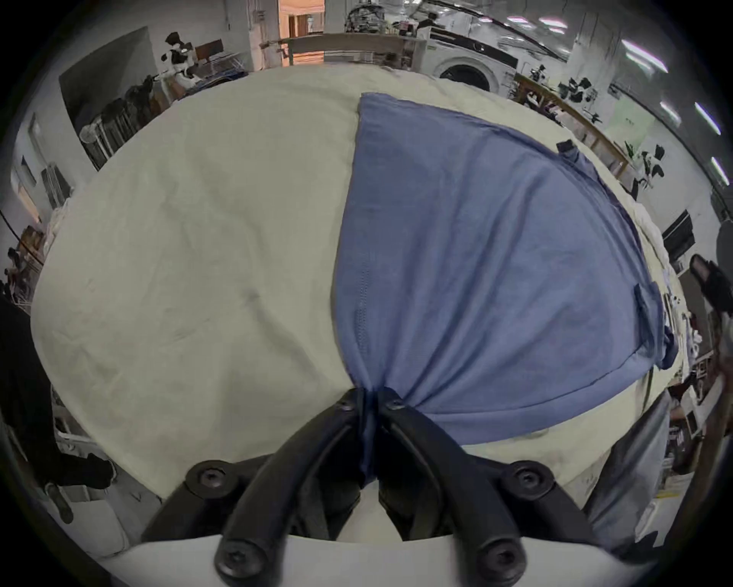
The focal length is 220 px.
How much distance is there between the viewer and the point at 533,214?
0.18 meters

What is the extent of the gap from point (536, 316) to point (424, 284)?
0.357 feet

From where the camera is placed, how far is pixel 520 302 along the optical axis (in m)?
0.15

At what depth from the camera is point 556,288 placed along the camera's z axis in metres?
0.16

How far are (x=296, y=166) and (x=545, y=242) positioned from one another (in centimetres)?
26.3

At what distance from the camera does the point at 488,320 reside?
0.481 ft

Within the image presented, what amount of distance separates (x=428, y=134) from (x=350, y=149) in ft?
0.38

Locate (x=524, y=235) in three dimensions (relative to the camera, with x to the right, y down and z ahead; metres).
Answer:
(0.155, -0.057, 0.172)

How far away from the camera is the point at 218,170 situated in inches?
6.83

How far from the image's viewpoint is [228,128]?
214 mm

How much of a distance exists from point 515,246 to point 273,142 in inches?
10.94

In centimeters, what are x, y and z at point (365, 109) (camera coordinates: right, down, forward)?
(-0.1, -26.4, 24.0)

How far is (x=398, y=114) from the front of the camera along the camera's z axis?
0.789 ft

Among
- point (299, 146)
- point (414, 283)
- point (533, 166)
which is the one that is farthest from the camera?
point (533, 166)

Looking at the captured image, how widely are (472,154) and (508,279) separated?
187 millimetres

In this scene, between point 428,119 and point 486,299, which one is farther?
point 428,119

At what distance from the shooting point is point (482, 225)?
16.8 cm

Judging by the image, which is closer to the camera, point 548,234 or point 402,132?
point 548,234

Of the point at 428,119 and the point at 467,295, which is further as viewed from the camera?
the point at 428,119

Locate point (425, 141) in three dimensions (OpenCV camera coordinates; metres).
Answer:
(0.074, -0.191, 0.222)

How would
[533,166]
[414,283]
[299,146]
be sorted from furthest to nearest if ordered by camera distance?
[533,166] → [299,146] → [414,283]

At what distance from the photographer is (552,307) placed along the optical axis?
0.501 feet

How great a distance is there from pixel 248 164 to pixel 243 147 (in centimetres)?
4.6
